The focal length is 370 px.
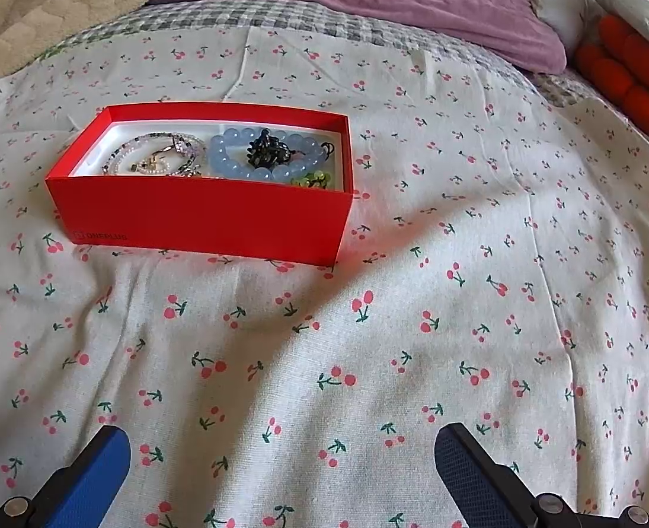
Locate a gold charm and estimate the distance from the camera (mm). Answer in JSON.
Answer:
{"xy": [158, 155], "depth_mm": 218}

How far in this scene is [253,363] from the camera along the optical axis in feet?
0.559

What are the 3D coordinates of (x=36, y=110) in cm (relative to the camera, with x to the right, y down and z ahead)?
(-30.8, -19.1, 28.8)

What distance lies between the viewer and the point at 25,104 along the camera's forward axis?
0.333 meters

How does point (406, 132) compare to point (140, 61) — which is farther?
point (140, 61)

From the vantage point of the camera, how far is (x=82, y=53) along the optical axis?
353mm

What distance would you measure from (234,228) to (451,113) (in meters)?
0.283

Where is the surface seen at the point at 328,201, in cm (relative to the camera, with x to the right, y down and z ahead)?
(0.2, -3.2, 18.5)

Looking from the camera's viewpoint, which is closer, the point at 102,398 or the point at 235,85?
the point at 102,398

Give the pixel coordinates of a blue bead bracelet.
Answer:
(282, 174)

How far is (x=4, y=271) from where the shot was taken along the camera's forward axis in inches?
6.93

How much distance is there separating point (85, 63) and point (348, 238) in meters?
0.425

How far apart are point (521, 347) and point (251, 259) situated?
0.584 ft

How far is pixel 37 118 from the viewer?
0.930 feet

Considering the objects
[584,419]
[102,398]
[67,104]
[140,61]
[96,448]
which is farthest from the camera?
[140,61]

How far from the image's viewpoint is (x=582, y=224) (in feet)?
0.987

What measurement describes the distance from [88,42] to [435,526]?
0.622 m

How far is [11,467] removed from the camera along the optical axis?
0.368 ft

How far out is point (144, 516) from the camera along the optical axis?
11.8 centimetres
